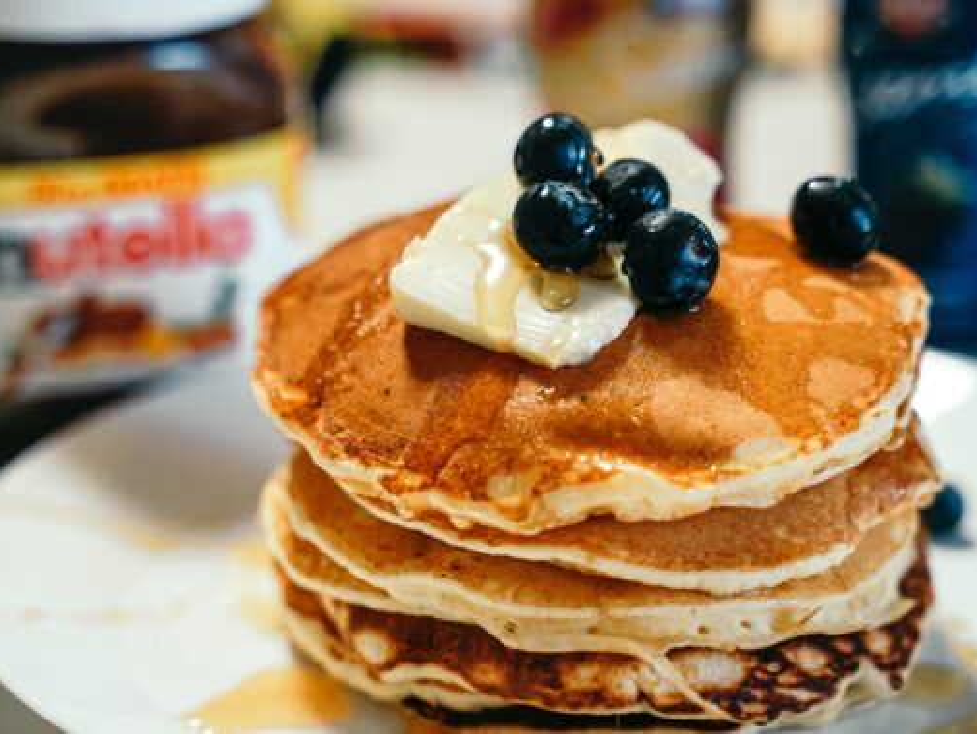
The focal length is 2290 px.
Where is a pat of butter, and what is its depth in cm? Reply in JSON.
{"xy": [510, 282], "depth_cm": 35.4}
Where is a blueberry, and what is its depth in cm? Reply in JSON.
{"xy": [670, 259], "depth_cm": 34.5}
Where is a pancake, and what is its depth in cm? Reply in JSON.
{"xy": [603, 416], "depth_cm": 34.1}
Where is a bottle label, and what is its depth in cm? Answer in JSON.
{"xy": [85, 261], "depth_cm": 46.1}
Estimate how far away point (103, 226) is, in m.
0.460
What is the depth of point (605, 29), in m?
0.555
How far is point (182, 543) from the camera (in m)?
0.427
